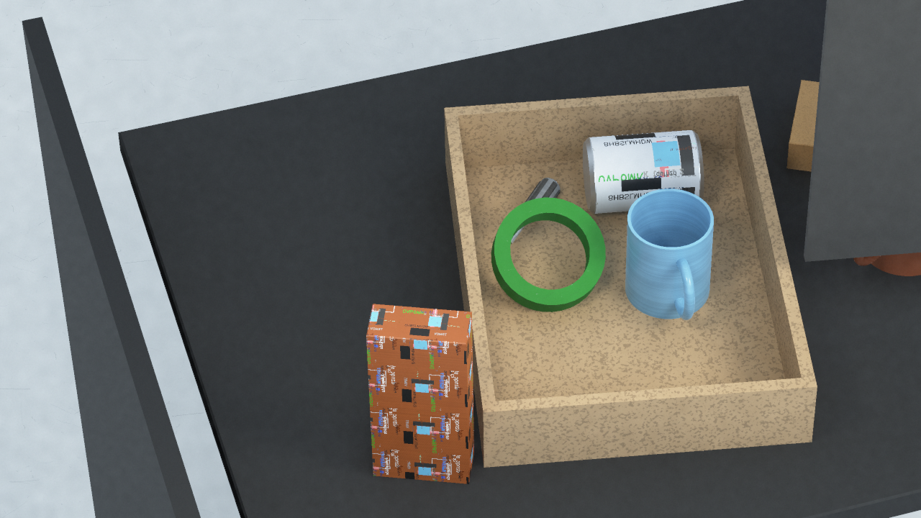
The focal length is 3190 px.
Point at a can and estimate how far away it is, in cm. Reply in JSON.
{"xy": [640, 167], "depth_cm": 306.5}
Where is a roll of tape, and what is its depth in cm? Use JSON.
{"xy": [564, 217], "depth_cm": 303.1}
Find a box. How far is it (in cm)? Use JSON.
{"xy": [421, 393], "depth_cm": 279.8}
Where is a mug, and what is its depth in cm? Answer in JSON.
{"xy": [668, 253], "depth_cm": 295.2}
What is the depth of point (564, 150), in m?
3.157
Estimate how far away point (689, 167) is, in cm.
306.7
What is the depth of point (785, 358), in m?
2.949
